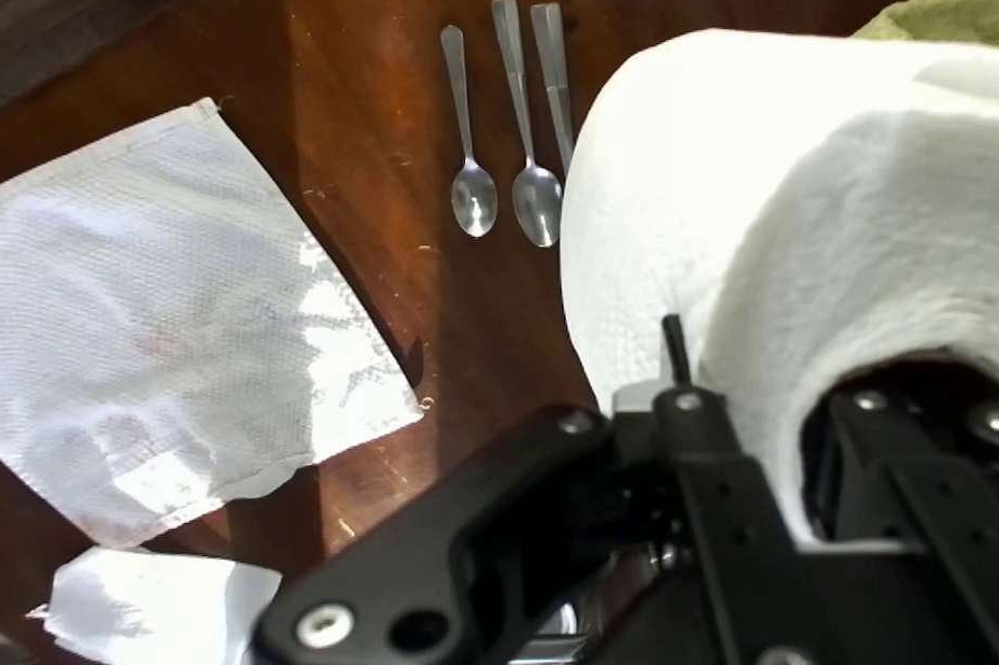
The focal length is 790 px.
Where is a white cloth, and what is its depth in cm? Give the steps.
Location: (148, 321)
Edges: (51, 161), (223, 505)
Span in pixels = √((223 − 51)² + (505 − 161)²) = 385 px
Real span ≈ 27.9 cm
Depth = focal length × real span ÷ span in pixels = 790 × 27.9 ÷ 385 = 57.2 cm
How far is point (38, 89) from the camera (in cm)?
47.8
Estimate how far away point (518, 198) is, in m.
0.526
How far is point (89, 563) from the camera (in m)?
0.613
